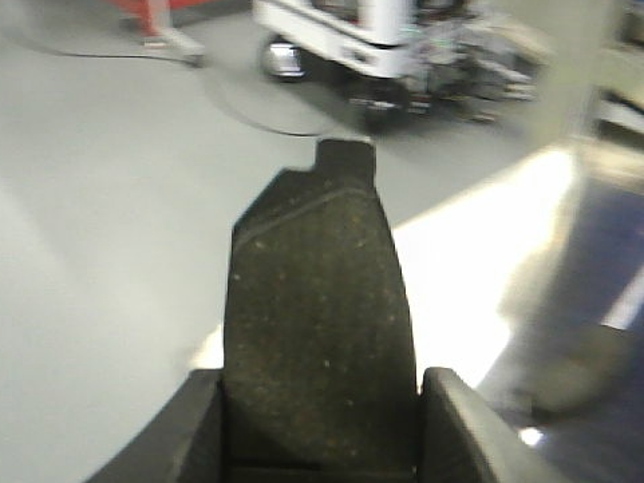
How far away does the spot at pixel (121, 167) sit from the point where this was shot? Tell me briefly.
The estimated depth of the spot at pixel (121, 167) from the camera is 2.132 m.
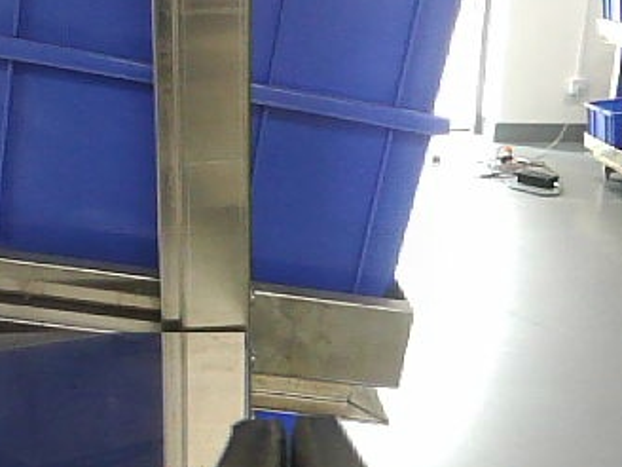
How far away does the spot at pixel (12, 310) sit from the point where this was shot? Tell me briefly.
The estimated depth of the spot at pixel (12, 310) from the camera is 0.668 m.
